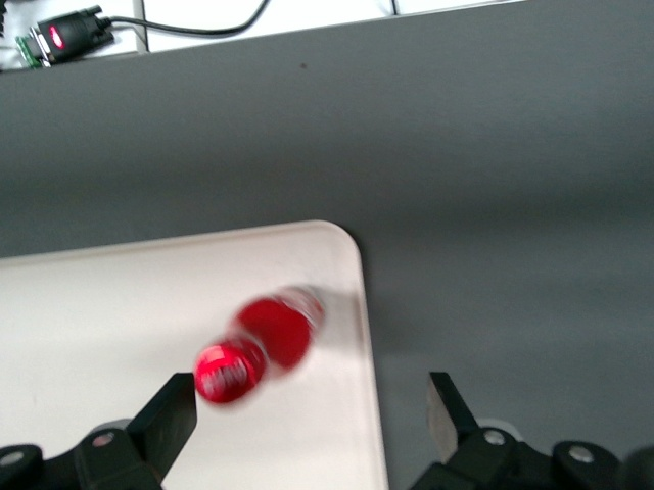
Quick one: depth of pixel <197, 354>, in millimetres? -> about 350 mm
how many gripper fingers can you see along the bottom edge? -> There are two gripper fingers visible.
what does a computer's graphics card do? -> It renders images and video for output to a display.
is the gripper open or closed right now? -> It's open.
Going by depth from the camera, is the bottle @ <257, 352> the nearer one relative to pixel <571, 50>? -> yes
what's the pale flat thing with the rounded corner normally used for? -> It's a tray, normally used for holding or carrying items.
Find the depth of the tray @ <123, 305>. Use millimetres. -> about 354 mm
